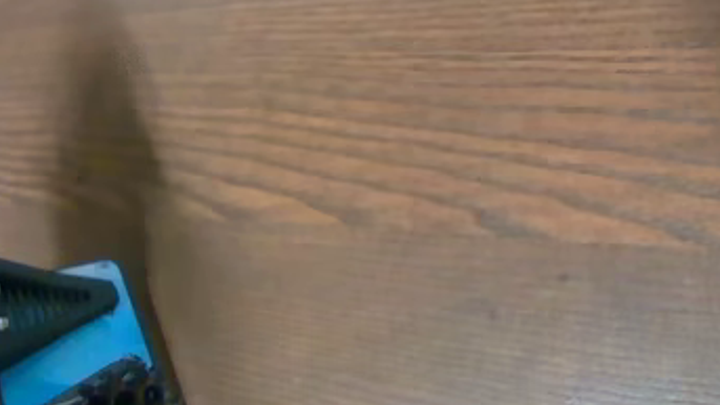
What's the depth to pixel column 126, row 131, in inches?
around 19.4 in

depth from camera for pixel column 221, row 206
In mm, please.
around 428 mm

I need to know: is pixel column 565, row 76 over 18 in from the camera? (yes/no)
no

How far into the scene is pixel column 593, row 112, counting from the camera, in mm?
around 304 mm

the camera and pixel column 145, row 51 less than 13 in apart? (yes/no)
no

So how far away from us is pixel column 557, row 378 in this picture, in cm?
around 29.4 cm

